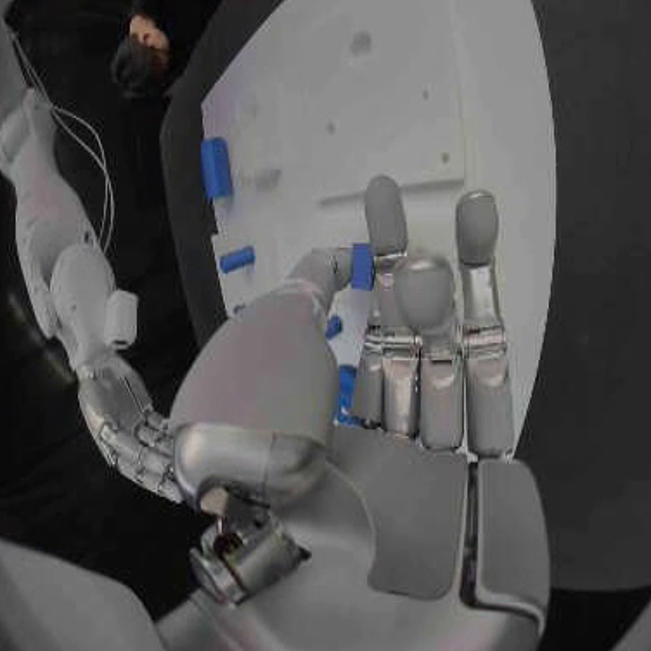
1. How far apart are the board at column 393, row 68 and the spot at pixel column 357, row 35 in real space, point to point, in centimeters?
Close to 3.7cm.
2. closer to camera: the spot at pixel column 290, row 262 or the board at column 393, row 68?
The board at column 393, row 68 is closer.
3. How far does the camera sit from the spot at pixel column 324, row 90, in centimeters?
Maybe 13.7cm.
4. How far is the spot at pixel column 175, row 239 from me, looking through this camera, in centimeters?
Roughly 53.2cm from the viewpoint.
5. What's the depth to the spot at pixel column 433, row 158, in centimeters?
The spot at pixel column 433, row 158 sits about 10.7cm away.
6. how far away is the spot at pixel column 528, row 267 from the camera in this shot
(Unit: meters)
The depth is 0.096m.
